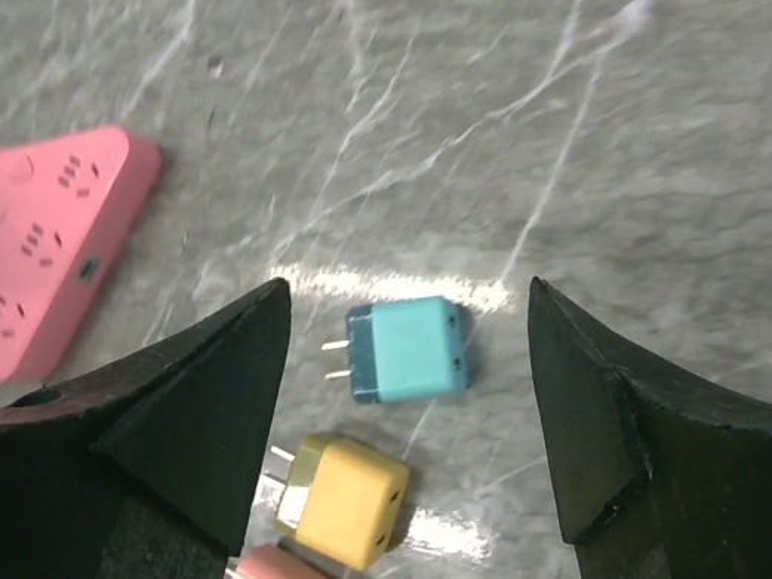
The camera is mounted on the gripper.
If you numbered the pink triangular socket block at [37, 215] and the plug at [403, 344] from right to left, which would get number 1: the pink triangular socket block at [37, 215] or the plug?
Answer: The plug
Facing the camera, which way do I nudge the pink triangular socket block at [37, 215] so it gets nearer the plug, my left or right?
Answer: Left
